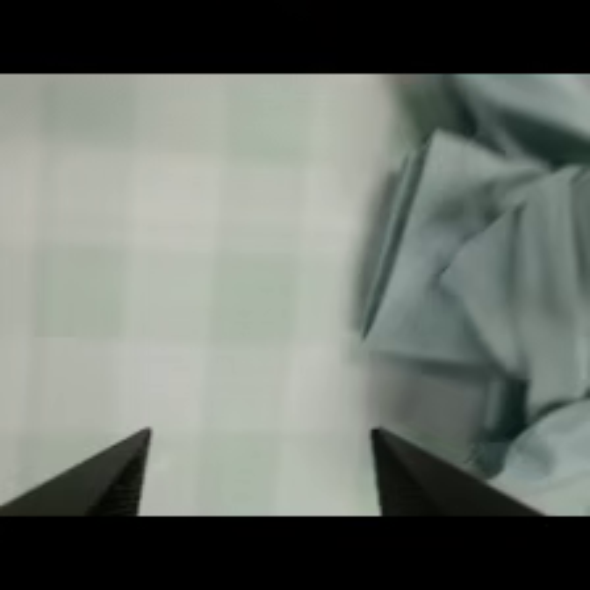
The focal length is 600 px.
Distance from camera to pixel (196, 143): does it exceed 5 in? Yes
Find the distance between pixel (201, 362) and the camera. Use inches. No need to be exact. Approx. 11 in
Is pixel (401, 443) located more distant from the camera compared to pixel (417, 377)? No
